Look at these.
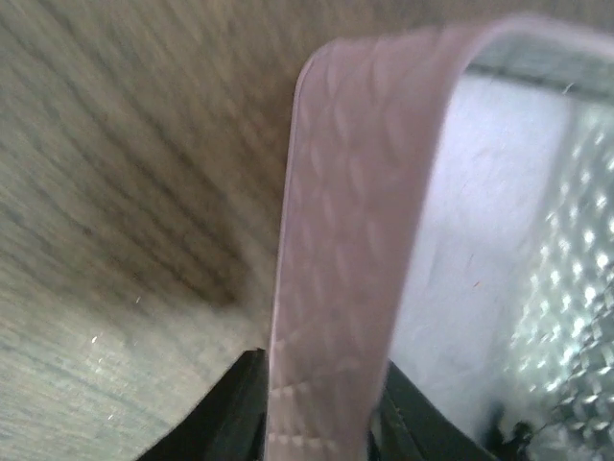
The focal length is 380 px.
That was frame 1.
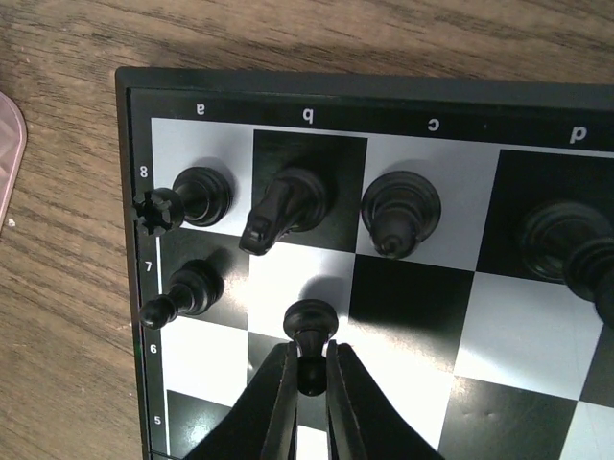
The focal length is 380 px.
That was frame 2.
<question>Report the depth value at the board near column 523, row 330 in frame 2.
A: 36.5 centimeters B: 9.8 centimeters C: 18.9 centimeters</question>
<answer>B</answer>
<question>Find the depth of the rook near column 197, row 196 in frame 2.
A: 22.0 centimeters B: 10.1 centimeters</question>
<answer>B</answer>
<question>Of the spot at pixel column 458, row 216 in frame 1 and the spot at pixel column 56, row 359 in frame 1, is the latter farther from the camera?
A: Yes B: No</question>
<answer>B</answer>
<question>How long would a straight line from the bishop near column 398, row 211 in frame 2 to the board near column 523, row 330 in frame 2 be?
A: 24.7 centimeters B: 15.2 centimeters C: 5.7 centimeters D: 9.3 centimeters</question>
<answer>C</answer>
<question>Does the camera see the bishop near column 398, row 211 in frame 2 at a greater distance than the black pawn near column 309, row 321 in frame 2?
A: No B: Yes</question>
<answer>A</answer>
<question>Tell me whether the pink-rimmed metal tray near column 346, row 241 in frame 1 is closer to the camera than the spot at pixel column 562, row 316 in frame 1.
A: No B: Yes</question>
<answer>B</answer>
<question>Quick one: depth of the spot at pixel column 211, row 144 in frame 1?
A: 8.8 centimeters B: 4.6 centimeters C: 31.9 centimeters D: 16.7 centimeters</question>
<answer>A</answer>
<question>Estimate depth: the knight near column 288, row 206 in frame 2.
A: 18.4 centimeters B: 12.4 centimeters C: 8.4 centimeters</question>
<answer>C</answer>
